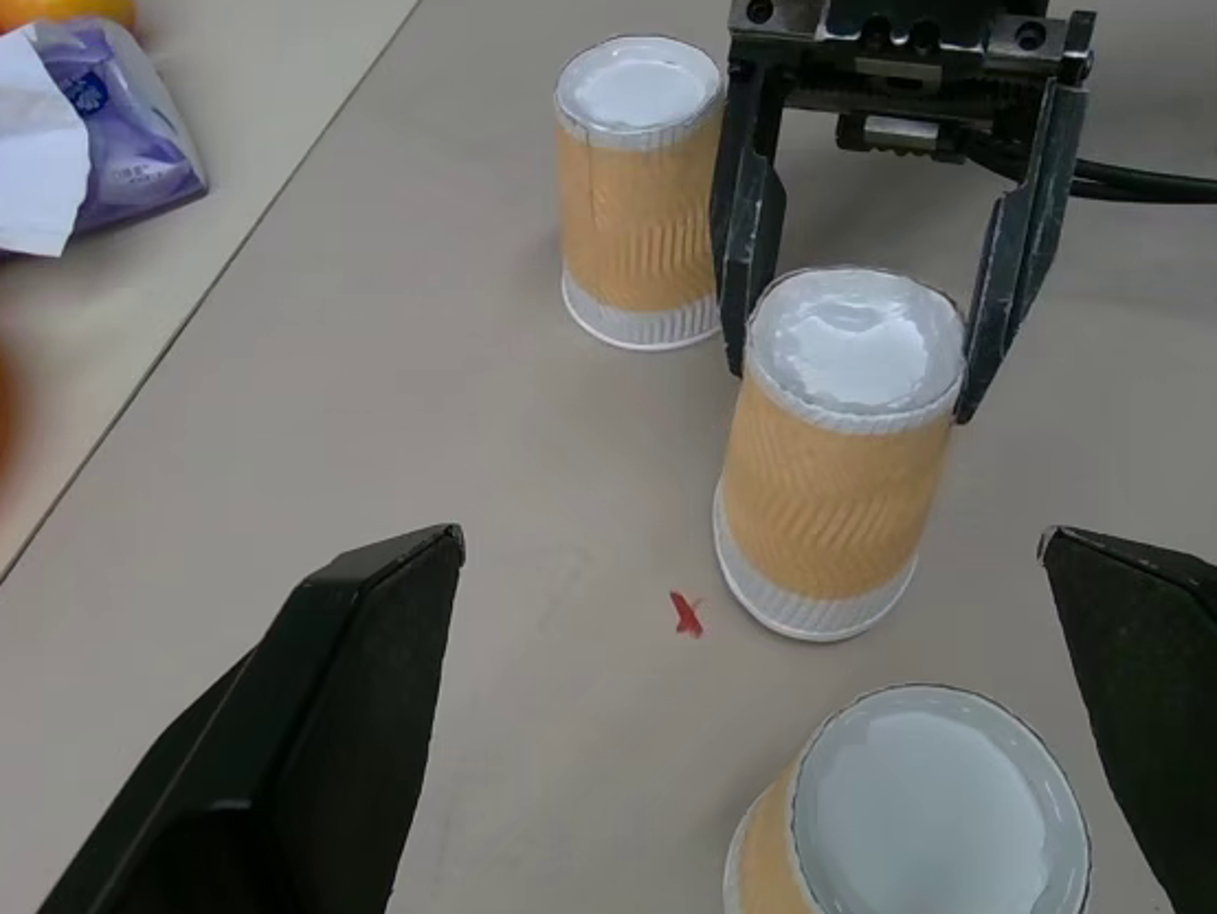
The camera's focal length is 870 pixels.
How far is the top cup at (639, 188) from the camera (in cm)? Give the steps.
Physical size ≈ 10.1 cm
Edges: (639, 38), (639, 348)
Size in the image = 348 − 38 = 310 px
Distance from the camera = focal length × physical size / size in the image = 870 × 10.1 / 310 = 28.3 cm
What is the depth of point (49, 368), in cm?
32.9
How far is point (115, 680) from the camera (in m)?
0.262
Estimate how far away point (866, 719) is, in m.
0.160
